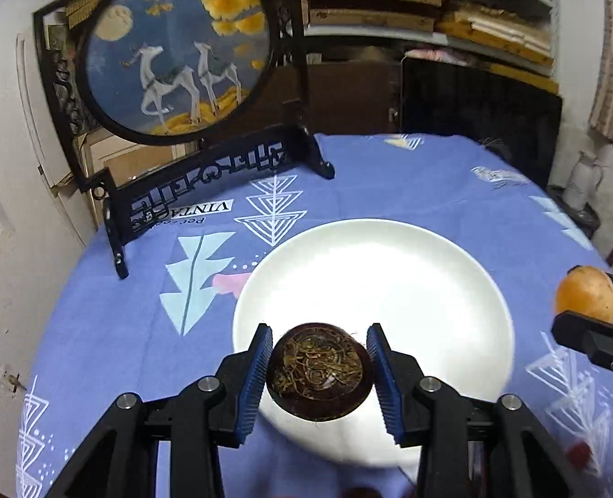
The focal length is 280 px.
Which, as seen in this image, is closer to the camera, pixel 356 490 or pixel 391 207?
pixel 356 490

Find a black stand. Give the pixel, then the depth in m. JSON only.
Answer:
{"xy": [176, 54], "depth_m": 0.290}

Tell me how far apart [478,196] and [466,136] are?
0.865 meters

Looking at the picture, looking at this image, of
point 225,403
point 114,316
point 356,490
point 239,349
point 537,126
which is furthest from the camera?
point 537,126

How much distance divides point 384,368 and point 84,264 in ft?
1.582

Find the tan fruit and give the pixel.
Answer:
(586, 295)

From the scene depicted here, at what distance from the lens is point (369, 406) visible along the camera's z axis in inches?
7.63

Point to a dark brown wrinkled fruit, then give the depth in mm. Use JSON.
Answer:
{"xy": [319, 380], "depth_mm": 89}

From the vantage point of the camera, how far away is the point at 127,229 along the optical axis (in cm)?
38.3

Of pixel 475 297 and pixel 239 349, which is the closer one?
pixel 239 349

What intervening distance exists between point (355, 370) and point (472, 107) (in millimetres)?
1293

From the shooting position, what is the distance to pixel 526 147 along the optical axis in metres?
1.017

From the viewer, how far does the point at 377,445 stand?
161mm

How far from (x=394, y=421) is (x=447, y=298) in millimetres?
232

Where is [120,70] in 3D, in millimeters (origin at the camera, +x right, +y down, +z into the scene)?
(-252, -242, 255)

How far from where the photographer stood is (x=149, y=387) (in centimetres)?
21.7

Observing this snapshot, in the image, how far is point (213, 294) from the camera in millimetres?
301

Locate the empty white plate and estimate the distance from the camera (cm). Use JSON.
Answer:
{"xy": [391, 273], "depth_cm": 29.5}

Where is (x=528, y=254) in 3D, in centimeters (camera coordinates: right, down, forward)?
(31.0, 0.4, 30.2)

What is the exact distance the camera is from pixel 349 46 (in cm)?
95.8

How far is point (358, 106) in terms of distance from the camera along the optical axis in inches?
41.48
